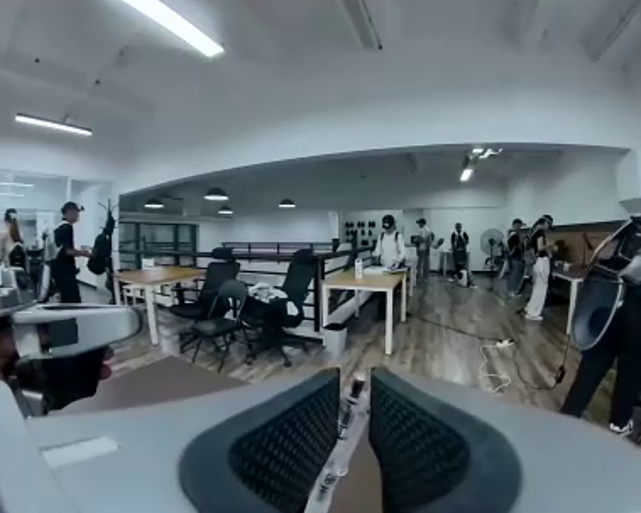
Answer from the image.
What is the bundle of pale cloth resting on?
A black office chair.
Find the distance between the spot at pixel column 166, row 198 and the camera. Report lengths in cm. Leave out the unit.
524
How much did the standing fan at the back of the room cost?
I can't tell what the fan cost from the picture.
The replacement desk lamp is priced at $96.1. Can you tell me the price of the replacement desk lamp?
It's $96.1.
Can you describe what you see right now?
I see a wide-angle view of a workspace with wooden-topped tables, black chairs, a wood-look floor and several people standing around, with dark gripper fingers in the foreground.
